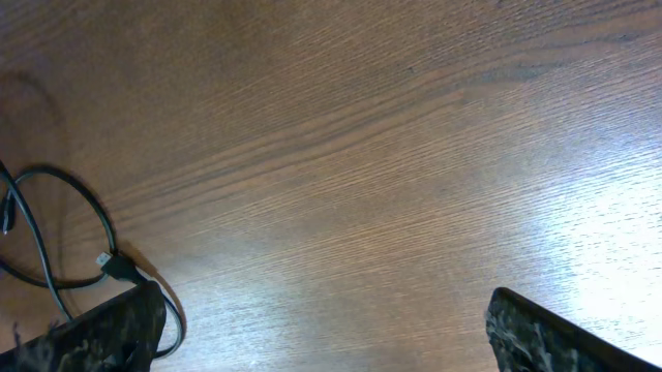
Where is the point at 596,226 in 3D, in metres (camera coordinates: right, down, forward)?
(0.184, 0.029, 0.228)

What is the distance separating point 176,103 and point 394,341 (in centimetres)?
27.4

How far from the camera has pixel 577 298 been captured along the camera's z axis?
0.25m

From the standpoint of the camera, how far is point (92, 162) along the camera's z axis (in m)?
0.31

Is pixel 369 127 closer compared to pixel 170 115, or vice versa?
pixel 369 127

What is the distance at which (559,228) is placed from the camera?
234 millimetres

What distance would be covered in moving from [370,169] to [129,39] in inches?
8.37

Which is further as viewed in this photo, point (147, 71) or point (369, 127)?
point (147, 71)

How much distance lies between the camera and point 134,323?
0.08 metres

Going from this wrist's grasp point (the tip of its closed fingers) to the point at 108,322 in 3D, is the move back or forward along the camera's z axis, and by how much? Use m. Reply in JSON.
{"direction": "back", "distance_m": 0.025}

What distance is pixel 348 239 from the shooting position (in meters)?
0.27

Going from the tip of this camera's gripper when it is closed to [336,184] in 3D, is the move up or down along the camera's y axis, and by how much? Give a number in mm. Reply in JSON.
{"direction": "up", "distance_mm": 35}

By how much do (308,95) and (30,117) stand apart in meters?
0.27

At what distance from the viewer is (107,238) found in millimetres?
333

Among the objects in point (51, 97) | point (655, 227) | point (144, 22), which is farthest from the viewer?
point (51, 97)

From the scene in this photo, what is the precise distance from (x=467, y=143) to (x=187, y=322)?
1.044 ft

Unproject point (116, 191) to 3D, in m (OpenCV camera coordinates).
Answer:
(-0.197, 0.007, 0.311)

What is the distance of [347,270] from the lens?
0.929 ft

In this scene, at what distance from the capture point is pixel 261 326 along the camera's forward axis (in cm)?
32.5

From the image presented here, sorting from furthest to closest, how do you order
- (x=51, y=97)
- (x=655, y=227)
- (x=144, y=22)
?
(x=51, y=97)
(x=144, y=22)
(x=655, y=227)

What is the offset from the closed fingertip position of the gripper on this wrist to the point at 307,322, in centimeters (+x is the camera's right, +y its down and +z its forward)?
(-1.9, 9.4, 21.6)

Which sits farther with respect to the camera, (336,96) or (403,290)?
(403,290)

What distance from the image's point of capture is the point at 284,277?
30.0 centimetres

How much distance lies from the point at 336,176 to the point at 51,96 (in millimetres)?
263

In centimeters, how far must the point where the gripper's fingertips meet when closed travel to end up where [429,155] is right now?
16.9

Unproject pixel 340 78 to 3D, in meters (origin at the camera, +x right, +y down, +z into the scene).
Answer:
(0.009, -0.074, 0.234)

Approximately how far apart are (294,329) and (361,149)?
186mm
